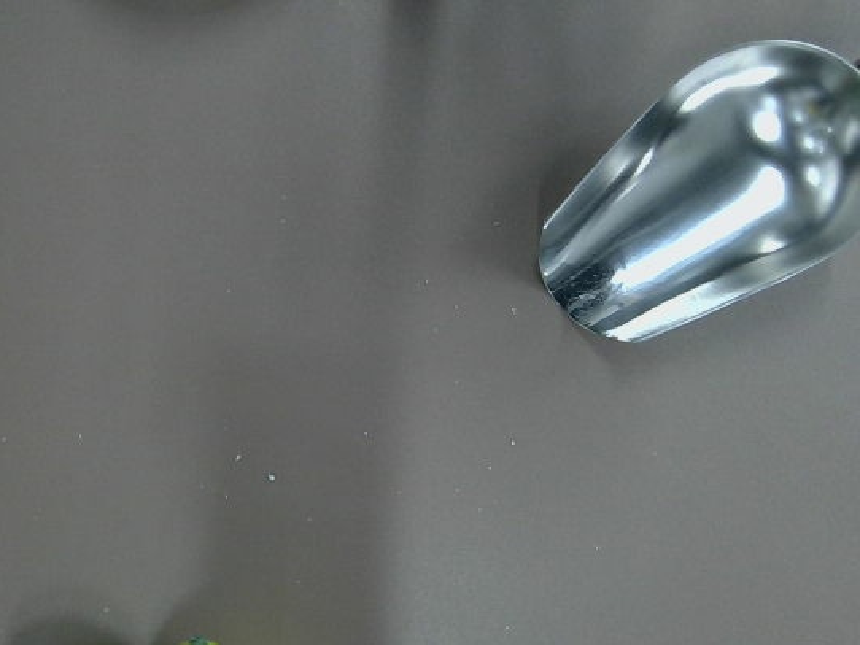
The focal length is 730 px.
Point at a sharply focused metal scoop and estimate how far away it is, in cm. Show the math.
Position in the image: (727, 191)
Edges: (663, 95), (755, 291)
Apparent size = sqrt((755 - 663)^2 + (291 - 95)^2) = 217 px
Actual size ≈ 9.4 cm
Distance from the camera = focal length * actual size / apparent size = 730 * 9.4 / 217 = 31.6 cm
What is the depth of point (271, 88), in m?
0.37
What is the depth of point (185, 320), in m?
0.37
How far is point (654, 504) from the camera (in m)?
0.34
